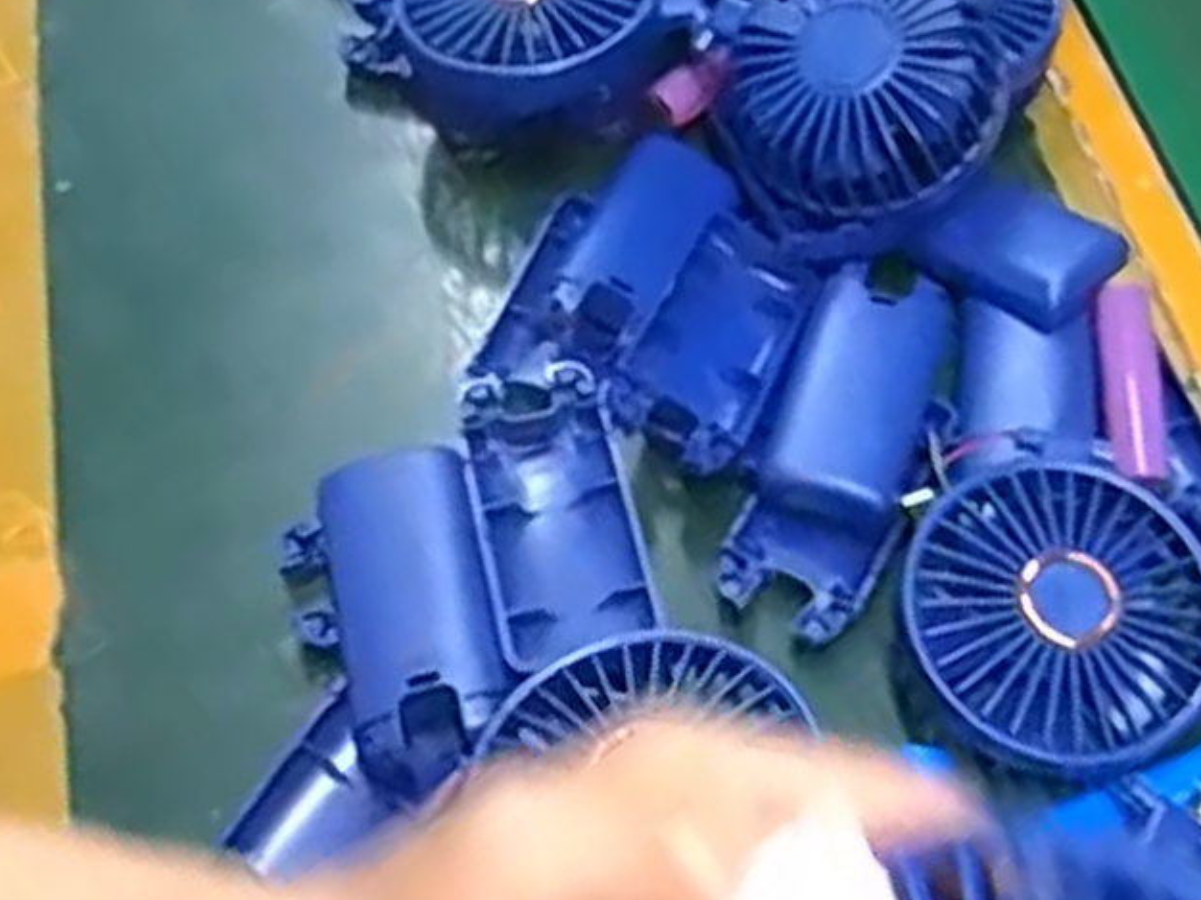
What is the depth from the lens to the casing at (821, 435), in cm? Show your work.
Edges: (928, 279), (798, 642)
True size across the line of sight ≈ 11.9 cm
Size in pixels = sqrt((928 - 798)^2 + (642 - 279)^2) = 386 px
Focal length ≈ 1490 px
Depth = focal length * true size / size in pixels = 1490 * 11.9 / 386 = 45.9 cm
